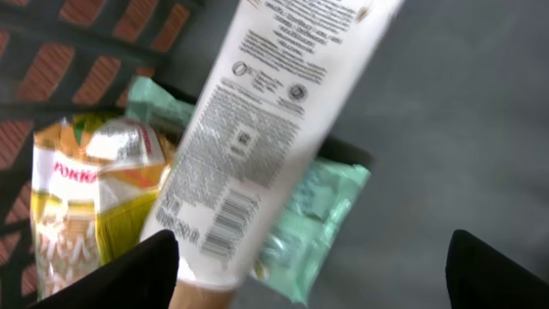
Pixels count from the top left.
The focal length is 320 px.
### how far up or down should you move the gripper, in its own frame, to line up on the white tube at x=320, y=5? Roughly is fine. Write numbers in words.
Up: six centimetres.

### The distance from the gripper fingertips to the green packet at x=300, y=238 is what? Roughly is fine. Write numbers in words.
Seven centimetres.

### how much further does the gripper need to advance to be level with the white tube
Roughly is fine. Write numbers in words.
Eight centimetres.

